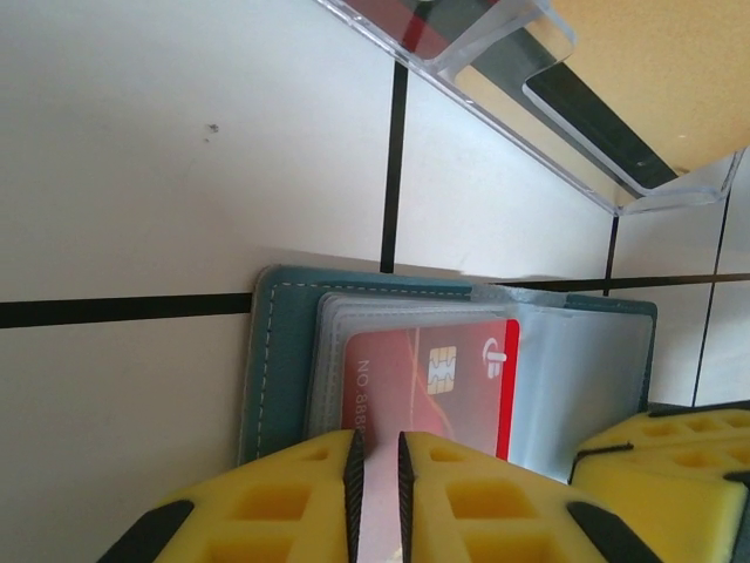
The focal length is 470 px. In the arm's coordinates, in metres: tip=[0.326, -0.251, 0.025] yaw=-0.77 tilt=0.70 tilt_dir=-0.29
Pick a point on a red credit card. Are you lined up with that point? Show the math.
Red credit card: at (441, 380)
Going straight down, the gripper lands at: (367, 444)
Error right in the picture ≈ 0.021 m
Error up in the picture ≈ 0.010 m
Picture right, in the arm's axes = (cos(yaw), sin(yaw)) = (cos(-0.77), sin(-0.77)) = (0.718, -0.696)
Picture up, in the arm's axes = (-sin(yaw), cos(yaw)) = (0.696, 0.718)
Move = error right × picture right + error up × picture up = 0.021 × (0.718, -0.696) + 0.010 × (0.696, 0.718) = (0.022, -0.007) m
Target = tip + move = (0.326, -0.251) + (0.022, -0.007) = (0.348, -0.258) m
Distance to move = √(0.022² + (-0.007)²) = 0.023 m
Lined up (within 0.02 m)? 0.023 ≥ 0.02, so no
